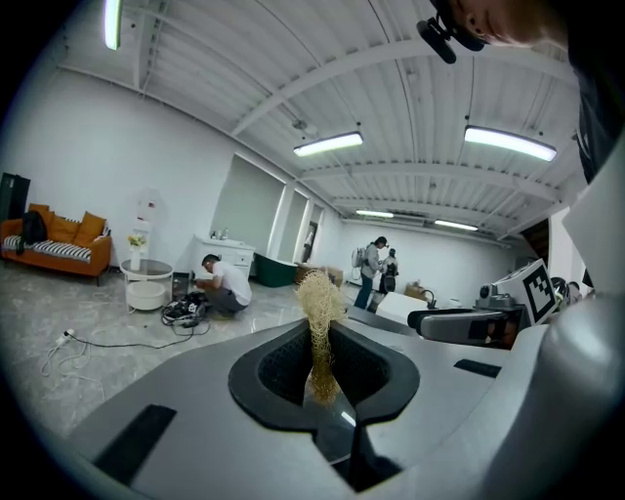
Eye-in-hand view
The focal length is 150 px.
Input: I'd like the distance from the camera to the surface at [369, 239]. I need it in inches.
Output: 208 in
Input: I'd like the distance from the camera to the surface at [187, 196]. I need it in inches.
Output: 76 in
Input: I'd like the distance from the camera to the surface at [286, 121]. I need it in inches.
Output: 76 in
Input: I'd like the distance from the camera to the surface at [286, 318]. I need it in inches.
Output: 79 in
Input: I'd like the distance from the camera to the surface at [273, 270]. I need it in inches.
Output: 120 in
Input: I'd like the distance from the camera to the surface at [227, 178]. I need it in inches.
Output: 97 in
